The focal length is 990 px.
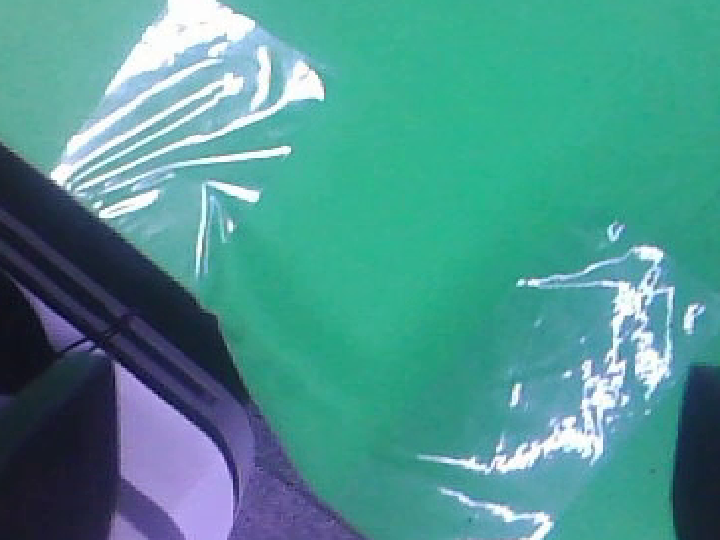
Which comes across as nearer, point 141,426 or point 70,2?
point 70,2

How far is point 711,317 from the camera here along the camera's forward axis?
319 mm

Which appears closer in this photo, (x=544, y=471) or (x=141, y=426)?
(x=544, y=471)

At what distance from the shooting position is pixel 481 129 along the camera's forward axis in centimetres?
31.6

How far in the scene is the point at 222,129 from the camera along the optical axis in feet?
1.05

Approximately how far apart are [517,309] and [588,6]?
10.1 cm

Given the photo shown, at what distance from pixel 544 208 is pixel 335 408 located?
3.70 inches

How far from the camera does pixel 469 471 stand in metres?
0.33

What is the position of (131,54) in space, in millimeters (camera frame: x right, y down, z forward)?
(-74, -70, 318)

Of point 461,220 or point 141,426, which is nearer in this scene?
point 461,220

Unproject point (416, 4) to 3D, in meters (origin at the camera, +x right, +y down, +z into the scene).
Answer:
(0.018, -0.086, 0.313)

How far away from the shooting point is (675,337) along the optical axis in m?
0.32

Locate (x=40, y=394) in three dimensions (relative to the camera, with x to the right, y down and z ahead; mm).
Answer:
(-32, 12, 104)

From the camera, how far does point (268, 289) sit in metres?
0.32

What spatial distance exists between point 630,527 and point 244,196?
0.16 metres

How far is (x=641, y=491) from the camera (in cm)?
32.5

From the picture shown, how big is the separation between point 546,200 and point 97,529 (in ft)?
0.74

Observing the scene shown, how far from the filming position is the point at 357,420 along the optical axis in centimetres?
32.7

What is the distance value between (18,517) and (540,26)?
0.26m

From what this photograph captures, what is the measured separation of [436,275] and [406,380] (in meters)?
0.04

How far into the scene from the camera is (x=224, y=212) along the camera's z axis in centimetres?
32.3
